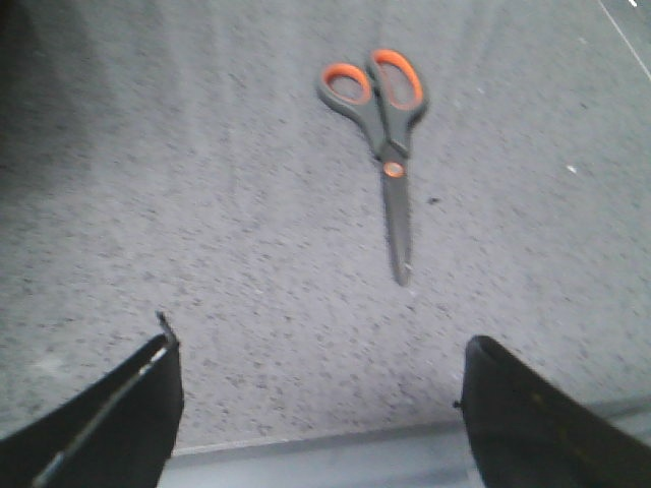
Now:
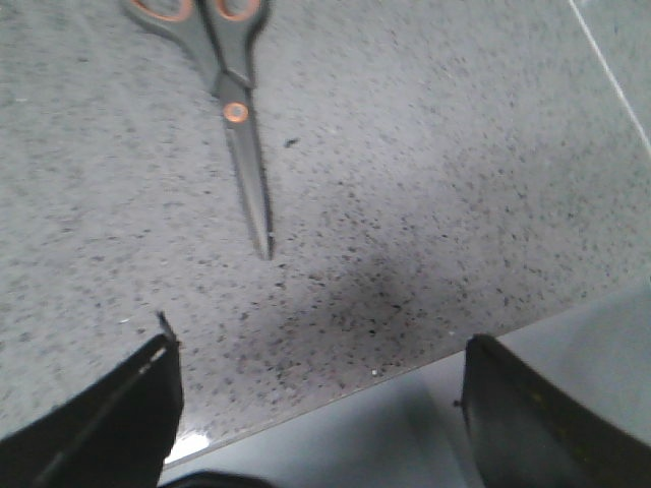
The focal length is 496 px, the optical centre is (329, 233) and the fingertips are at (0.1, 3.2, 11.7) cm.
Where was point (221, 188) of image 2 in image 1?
[371, 224]
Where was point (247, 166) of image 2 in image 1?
[396, 210]
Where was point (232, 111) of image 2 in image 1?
[391, 168]
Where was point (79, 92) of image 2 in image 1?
[276, 141]
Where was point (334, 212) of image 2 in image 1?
[464, 260]
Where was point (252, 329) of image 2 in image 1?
[381, 339]
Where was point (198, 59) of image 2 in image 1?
[369, 131]
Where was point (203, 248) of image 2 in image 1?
[350, 265]
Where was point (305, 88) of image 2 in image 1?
[450, 165]
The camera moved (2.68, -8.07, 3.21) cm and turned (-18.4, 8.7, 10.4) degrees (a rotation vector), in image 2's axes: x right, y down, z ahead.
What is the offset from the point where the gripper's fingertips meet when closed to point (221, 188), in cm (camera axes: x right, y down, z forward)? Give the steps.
Same point in image 1: (371, 224)
Lens distortion: small
Without the rotation = (371, 224) rotated by (18.4, -8.7, -10.4) degrees = (278, 58)
Parallax in y = 58 - 188 = -130 px
Pixels from centre = 58 - 233 = -175 px
Depth = (focal length × move down - pixels from centre × move ahead) / parallax = (496 × (-8.07) - (-175) × 3.21) / (-130) = (-4002.72 - (-561.75)) / (-130) = -3440.97 / (-130) = 26.5 cm
Right of the camera = (x - centre x) × depth / focal length = (221 - 329) × 26.5 / 496 = -5.8 cm
Down from the camera = (y - centre y) × depth / focal length = (188 - 233) × 26.5 / 496 = -2.4 cm
From the fingertips = (right, down, depth) - fingertips = (-5.8, -2.4, 26.5) - (0.1, 3.2, 11.7) = (-5.9, -5.6, 14.8) cm
Between the fingers? no
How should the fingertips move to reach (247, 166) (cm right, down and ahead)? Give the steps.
Same point in image 1: (396, 210)
Lens distortion: small
Without the rotation = (396, 210) rotated by (18.4, -8.7, -10.4) degrees = (301, 38)
Parallax in y = 38 - 166 = -128 px
Pixels from centre = 38 - 233 = -195 px
Depth = (focal length × move down - pixels from centre × move ahead) / parallax = (496 × (-8.07) - (-195) × 3.21) / (-128) = (-4002.72 - (-625.95)) / (-128) = -3376.77 / (-128) = 26.4 cm
Right of the camera = (x - centre x) × depth / focal length = (247 - 329) × 26.4 / 496 = -4.4 cm
Down from the camera = (y - centre y) × depth / focal length = (166 - 233) × 26.4 / 496 = -3.6 cm
From the fingertips = (right, down, depth) - fingertips = (-4.4, -3.6, 26.4) - (0.1, 3.2, 11.7) = (-4.5, -6.8, 14.7) cm
Between the fingers? no
